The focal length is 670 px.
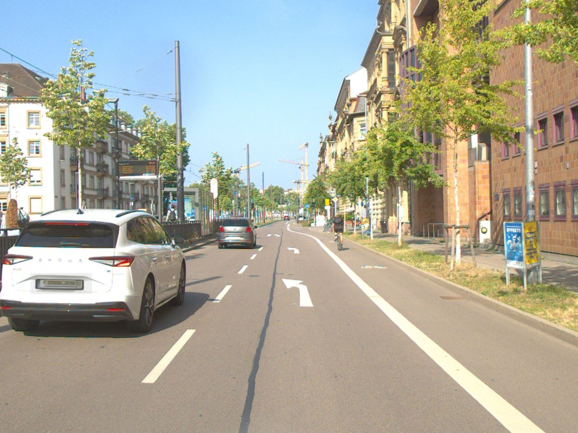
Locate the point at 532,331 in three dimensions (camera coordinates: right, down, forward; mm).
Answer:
(3363, 1516, 9288)

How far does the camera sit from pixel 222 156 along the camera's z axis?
1990 inches

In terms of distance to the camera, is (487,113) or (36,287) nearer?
(36,287)

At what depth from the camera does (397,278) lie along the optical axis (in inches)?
665

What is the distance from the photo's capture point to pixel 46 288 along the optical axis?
755cm

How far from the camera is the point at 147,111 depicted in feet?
97.8

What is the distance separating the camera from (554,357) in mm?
7582

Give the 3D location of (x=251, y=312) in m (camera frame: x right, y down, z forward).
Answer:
(-0.61, 1.49, 10.88)

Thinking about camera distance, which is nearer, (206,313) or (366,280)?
(206,313)

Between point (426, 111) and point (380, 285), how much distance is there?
213 inches

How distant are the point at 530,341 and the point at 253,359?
358 cm

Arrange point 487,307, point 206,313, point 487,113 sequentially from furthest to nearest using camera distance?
point 487,113, point 487,307, point 206,313

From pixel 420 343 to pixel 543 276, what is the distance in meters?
6.32

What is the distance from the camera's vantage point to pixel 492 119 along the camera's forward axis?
56.1ft

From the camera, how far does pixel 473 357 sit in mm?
7507

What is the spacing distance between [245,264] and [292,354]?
13433 millimetres

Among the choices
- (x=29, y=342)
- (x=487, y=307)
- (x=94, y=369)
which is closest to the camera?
(x=94, y=369)

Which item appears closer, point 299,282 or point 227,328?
point 227,328

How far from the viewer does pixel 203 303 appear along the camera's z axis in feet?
38.8

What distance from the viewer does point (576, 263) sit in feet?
57.6

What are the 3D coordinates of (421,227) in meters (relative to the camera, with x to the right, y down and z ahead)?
(8.09, 0.65, 41.02)

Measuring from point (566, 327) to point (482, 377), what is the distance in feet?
9.73

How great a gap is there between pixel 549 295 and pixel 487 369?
5.68 m
